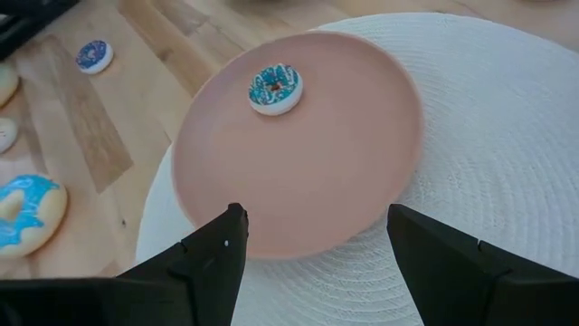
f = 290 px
To get my fingers lined up with the mini teal donut at (274,88), which way and how far do I move sideways, in millimetres?
Answer: left 22 mm
would 69 mm of forward travel leave the gripper short of the mini teal donut at (274,88)
Answer: yep
What lateral correction lines the TCP up with the pink plate at (298,154), in millimetres?
Answer: left 2 mm
How far in front of the tool tip does the pink plate at (298,154) sit along the approach axis, ignoring sideways offset, in millimetres?
Answer: 127 mm
In the end effector frame, what up/down move lines me up with the mini teal donut at (274,88), in millimetres?
Answer: up 30 mm
